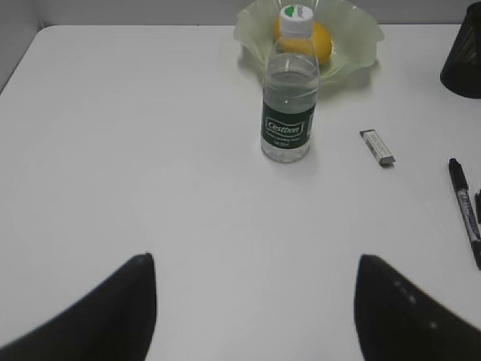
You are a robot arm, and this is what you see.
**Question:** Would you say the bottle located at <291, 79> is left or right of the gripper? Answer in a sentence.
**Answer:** The lateral correction needed for the bottle located at <291, 79> is to the right.

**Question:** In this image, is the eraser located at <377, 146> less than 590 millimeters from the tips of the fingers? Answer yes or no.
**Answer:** yes

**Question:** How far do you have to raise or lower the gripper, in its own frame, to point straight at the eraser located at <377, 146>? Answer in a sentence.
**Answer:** In the gripper's own frame, the vertical correction needed to align with the eraser located at <377, 146> is 0.07 meters down.

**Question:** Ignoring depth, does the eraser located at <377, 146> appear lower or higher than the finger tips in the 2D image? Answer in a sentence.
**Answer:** In the 2D image, the eraser located at <377, 146> appears higher than the finger tips.

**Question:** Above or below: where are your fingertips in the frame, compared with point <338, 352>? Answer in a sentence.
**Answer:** In the frame, the fingertips are above point <338, 352>.

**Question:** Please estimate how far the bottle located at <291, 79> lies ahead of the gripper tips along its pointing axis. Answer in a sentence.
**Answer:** Looking down the gripper's axis, the fingertips are behind the bottle located at <291, 79> by 0.31 meters.

